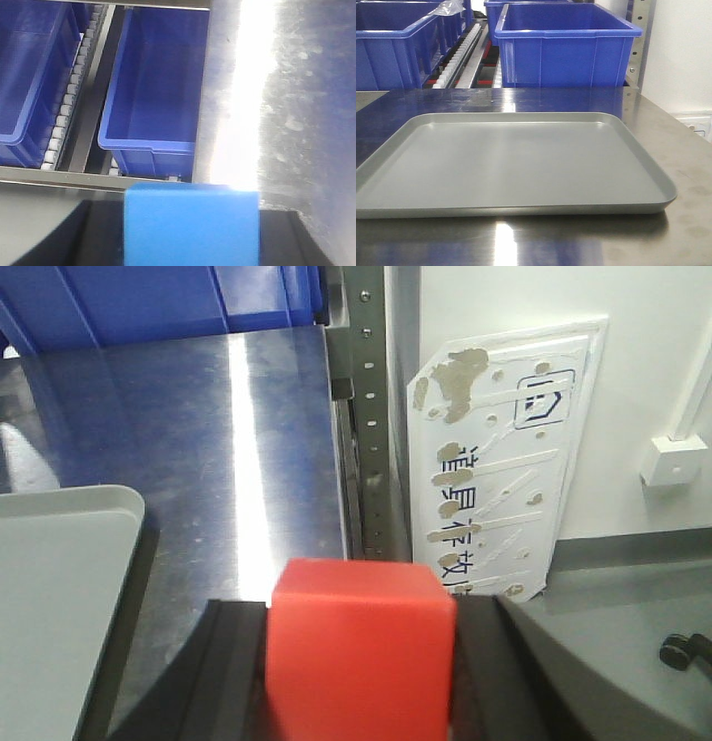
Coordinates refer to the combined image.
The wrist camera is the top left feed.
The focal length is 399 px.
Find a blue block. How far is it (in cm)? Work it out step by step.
Pixel: (193, 256)
Opposite edges: (124, 256), (258, 256)
Span in the image = 258 − 124 = 134 px
Actual span ≈ 3.2 cm
Distance = focal length × actual span ÷ span in the image = 399 × 3.2 ÷ 134 = 9.5 cm
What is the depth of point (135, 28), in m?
0.97
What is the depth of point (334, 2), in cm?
40.9
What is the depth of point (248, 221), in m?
0.10
